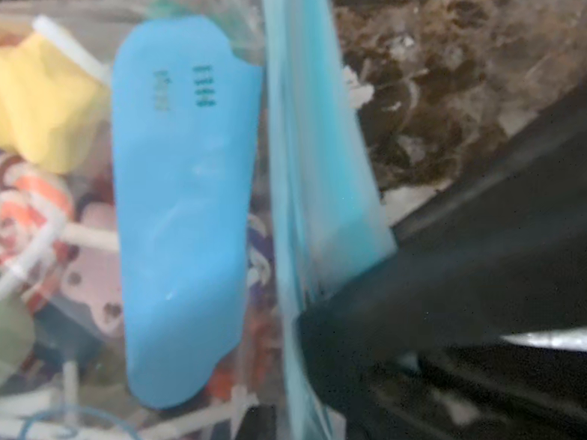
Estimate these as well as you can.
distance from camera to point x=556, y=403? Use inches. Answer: 2.8 inches
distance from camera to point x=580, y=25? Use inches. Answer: 4.2 inches
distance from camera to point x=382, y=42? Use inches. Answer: 4.2 inches
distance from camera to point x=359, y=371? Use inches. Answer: 3.1 inches
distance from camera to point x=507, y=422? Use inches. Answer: 2.9 inches
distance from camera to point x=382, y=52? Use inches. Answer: 4.2 inches
